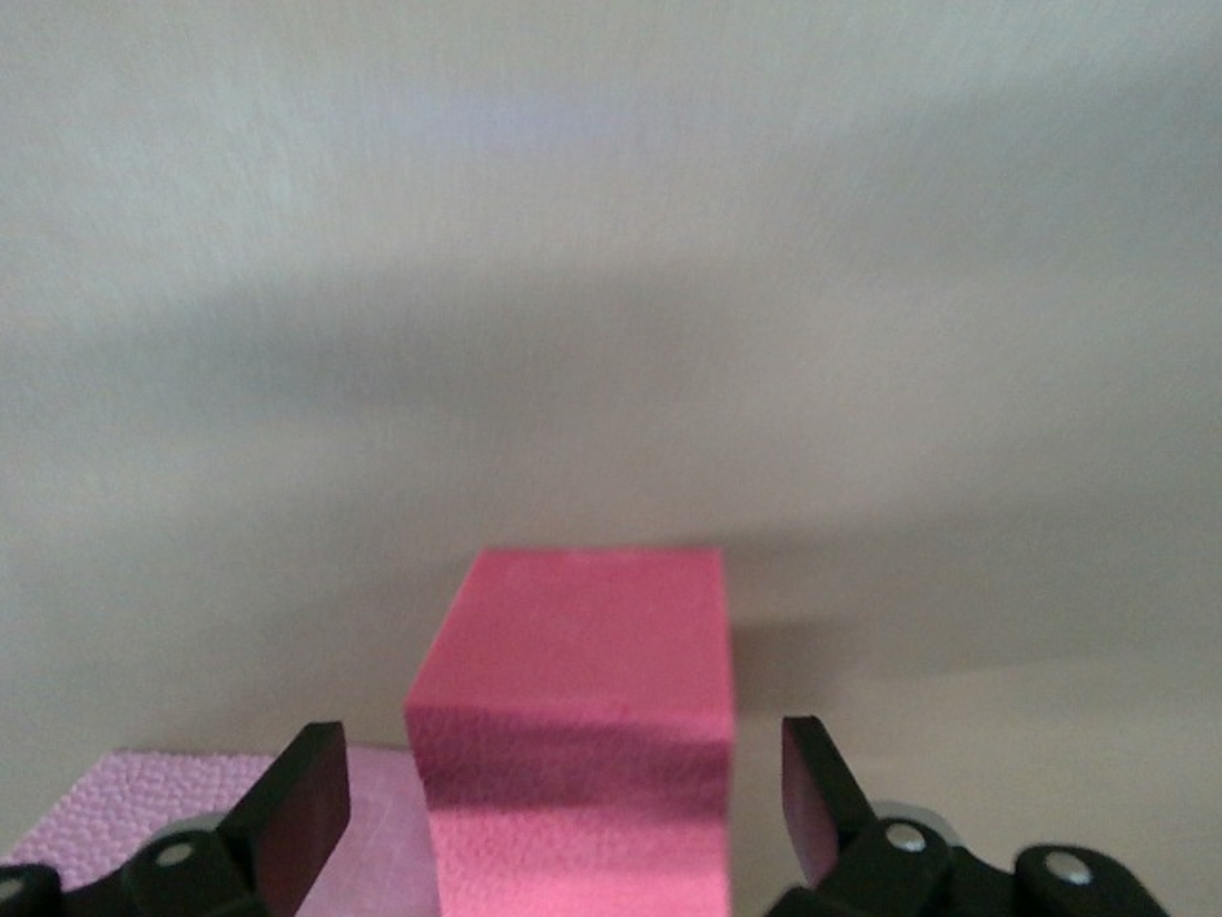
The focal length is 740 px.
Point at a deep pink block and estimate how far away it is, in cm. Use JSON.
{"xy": [569, 702], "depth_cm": 13.2}
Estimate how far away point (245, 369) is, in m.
0.177
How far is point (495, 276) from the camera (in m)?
0.163
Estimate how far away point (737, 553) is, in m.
0.183
